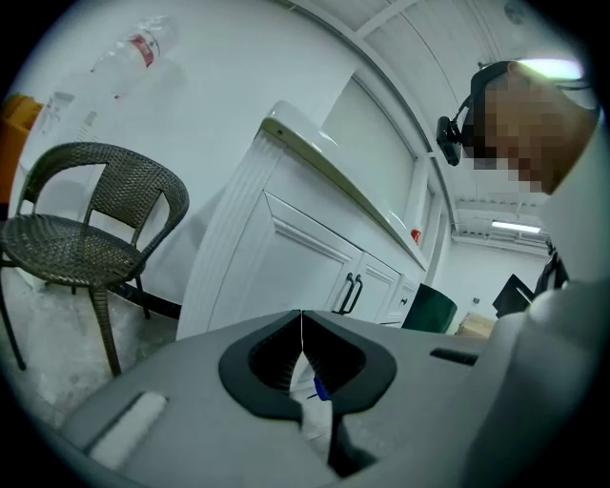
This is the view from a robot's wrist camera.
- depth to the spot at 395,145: 149cm
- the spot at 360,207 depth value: 34cm
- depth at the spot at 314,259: 30cm
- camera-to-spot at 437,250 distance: 250cm
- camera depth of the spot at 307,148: 22cm
